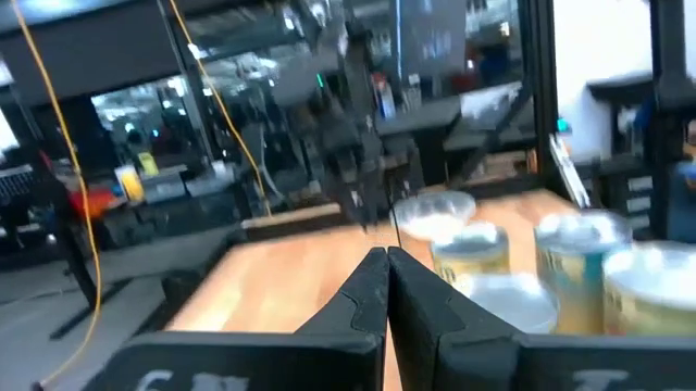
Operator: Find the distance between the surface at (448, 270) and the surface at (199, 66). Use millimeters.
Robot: approximately 3687 mm
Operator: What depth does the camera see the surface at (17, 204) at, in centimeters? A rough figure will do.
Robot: approximately 203 cm
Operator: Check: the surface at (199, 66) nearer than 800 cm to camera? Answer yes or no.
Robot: yes
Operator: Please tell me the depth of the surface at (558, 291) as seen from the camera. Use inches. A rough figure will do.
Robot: approximately 11 in
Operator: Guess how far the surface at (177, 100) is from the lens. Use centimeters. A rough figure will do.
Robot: approximately 342 cm
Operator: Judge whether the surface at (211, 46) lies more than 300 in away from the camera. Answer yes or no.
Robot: no
